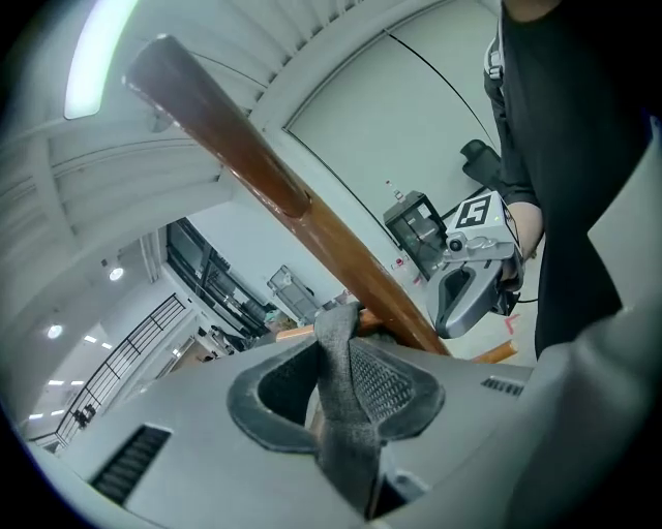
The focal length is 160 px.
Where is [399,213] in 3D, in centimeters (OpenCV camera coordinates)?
(53.5, -37.7, 112.6)

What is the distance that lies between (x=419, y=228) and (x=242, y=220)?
2.282 metres

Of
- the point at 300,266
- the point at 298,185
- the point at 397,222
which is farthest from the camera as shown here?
the point at 300,266

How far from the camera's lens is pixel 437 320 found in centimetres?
13.6

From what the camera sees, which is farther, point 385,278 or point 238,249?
point 238,249

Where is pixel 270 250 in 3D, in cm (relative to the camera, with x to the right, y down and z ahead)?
(-90.7, -16.9, 225.9)

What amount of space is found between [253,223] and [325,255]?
2.352m

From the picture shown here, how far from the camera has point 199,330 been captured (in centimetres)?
429.4

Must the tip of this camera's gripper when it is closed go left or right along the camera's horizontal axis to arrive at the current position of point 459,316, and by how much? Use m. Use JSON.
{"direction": "right", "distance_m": 0.115}

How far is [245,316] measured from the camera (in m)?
3.782

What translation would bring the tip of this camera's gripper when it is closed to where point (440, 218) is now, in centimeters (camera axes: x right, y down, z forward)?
(84.0, -39.0, 93.6)

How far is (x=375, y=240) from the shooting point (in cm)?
178.6

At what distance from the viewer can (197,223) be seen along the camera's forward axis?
2.386 meters

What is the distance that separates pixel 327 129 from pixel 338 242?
79.40 inches

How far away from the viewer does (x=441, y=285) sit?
17.4 centimetres

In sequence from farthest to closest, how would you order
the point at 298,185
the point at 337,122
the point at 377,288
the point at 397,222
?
the point at 337,122
the point at 397,222
the point at 377,288
the point at 298,185

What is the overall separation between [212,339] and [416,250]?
5936mm

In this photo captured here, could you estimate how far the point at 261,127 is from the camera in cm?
137.4

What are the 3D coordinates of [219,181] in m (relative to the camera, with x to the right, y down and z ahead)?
(-1.609, -1.171, 1.837)

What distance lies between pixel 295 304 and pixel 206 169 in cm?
236.7

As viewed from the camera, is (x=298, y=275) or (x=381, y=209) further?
(x=298, y=275)

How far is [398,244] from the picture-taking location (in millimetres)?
1967

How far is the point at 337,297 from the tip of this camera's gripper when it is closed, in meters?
2.306

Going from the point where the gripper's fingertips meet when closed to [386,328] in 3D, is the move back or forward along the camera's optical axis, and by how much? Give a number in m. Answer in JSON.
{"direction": "forward", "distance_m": 0.024}

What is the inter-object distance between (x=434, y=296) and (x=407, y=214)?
1.112 metres

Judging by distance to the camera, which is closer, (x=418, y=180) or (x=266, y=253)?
(x=418, y=180)

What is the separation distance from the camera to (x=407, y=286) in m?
1.785
